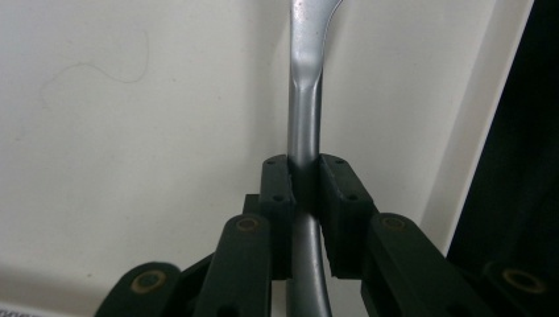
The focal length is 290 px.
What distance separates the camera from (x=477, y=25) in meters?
0.140

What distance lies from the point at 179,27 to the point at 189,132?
0.140 ft

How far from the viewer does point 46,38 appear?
106mm

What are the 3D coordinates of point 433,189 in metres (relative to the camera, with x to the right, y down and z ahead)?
(0.076, 0.015, 0.141)

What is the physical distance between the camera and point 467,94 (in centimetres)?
14.0

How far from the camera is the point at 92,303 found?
115 millimetres

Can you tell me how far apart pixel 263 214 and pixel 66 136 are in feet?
0.292

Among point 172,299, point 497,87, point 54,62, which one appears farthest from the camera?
point 497,87

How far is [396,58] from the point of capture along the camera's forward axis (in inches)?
5.25

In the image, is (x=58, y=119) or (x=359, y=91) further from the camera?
(x=359, y=91)

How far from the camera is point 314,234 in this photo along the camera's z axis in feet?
0.313

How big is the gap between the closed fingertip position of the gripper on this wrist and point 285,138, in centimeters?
2.2

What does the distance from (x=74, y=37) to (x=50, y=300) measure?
0.103 metres

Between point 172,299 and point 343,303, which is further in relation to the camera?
point 343,303

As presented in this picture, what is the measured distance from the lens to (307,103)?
9.0 cm

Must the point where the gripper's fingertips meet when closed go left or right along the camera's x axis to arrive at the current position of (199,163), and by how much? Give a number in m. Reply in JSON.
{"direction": "left", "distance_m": 0.043}

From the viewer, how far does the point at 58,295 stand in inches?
4.43

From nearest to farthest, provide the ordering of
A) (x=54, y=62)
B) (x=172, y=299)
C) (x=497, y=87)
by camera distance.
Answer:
1. (x=172, y=299)
2. (x=54, y=62)
3. (x=497, y=87)

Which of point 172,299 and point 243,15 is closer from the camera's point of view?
point 172,299

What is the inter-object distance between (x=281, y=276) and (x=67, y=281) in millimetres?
94

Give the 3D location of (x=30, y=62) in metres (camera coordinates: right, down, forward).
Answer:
(-0.092, -0.036, 0.106)

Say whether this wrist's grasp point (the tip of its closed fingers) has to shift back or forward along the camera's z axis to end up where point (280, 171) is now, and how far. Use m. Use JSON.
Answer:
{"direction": "back", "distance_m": 0.024}

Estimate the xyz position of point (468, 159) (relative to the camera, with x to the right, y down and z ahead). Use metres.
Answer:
(0.089, 0.000, 0.134)

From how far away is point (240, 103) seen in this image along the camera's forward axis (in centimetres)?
12.2

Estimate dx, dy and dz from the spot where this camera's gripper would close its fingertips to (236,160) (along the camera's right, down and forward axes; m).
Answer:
(-0.028, -0.007, 0.009)

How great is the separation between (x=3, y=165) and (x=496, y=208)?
0.222 meters

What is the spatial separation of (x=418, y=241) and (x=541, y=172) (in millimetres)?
140
